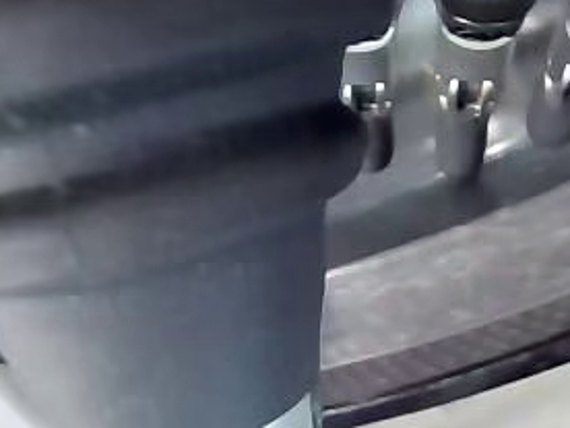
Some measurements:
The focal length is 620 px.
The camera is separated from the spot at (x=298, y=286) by 62 mm.
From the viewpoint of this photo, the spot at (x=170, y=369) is 61 mm away.
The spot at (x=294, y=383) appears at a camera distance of 66 mm.
